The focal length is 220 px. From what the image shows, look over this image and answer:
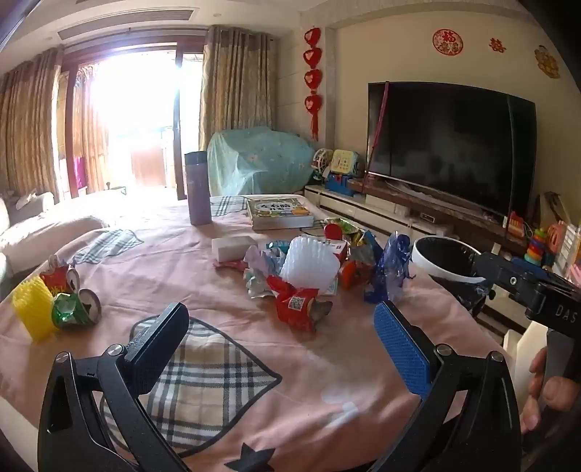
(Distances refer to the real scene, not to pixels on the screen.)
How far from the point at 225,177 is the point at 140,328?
6.376 ft

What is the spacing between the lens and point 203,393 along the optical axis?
0.570 feet

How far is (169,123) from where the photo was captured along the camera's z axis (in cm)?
305.1

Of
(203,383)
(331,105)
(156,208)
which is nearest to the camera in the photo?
(203,383)

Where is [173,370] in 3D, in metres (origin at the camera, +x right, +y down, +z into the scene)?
(-0.115, 0.143, 0.192)

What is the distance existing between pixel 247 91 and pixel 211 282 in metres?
2.686

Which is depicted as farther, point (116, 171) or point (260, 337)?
point (116, 171)

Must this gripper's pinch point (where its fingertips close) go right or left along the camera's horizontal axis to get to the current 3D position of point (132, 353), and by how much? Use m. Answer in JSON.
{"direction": "left", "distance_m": 0.053}

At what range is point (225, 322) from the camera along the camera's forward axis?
0.890 feet

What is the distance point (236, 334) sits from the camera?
24.9 cm

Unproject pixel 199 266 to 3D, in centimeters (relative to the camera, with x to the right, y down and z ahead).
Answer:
(-14.5, 5.2, 38.8)

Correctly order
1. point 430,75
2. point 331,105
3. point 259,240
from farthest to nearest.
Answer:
1. point 331,105
2. point 430,75
3. point 259,240

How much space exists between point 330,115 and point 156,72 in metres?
2.903

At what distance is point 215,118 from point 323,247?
8.251 ft

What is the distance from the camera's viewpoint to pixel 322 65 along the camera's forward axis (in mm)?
1637

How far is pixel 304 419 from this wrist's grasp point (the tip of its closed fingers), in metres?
0.129

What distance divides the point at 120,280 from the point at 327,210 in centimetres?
157.2

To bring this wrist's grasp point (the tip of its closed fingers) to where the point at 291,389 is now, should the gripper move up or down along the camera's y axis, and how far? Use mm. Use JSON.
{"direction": "down", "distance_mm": 114}

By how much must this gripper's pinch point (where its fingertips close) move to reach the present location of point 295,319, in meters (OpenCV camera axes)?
(0.019, 0.060, 0.118)

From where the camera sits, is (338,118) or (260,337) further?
(338,118)

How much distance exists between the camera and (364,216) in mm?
1435

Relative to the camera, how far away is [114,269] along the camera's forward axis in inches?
13.77

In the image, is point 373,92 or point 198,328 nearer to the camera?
point 198,328

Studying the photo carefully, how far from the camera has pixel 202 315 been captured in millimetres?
280

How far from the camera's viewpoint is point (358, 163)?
1.619m

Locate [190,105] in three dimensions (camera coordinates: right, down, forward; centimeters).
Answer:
(-104.0, -154.9, 212.4)

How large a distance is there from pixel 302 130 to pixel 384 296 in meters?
2.265
